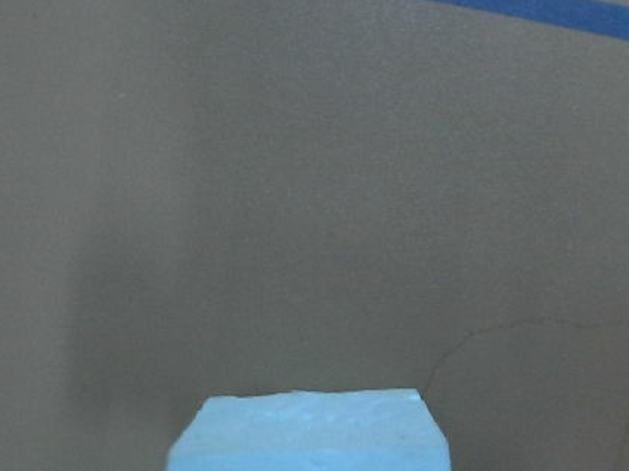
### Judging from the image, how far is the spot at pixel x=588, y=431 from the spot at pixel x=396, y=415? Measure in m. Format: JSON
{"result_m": 0.071}

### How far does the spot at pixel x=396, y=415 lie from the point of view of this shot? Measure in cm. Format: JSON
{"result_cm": 17.1}

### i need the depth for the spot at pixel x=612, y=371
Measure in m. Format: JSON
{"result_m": 0.205}

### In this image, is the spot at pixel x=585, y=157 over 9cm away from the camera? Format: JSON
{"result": true}

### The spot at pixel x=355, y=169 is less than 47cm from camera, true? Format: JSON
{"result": true}

